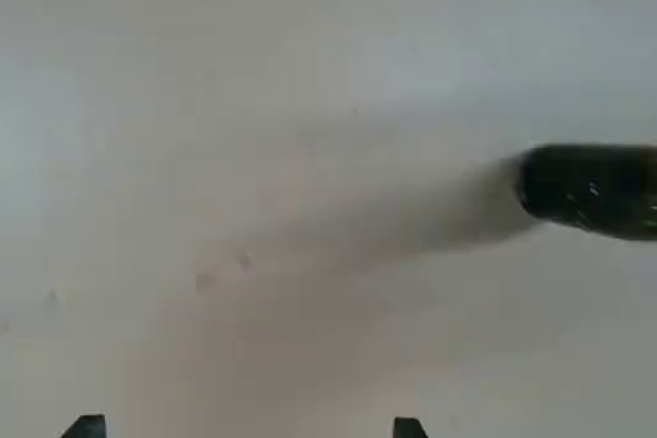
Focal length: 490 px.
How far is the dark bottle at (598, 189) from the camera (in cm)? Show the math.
Physical size ≈ 8.3 cm
Edge pixels: (598, 145), (598, 232)
Size in the image = 232 - 145 = 87 px
Depth = focal length * physical size / size in the image = 490 * 8.3 / 87 = 46.7 cm
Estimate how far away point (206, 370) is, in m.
0.532
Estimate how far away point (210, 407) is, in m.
0.544
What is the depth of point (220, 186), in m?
0.485
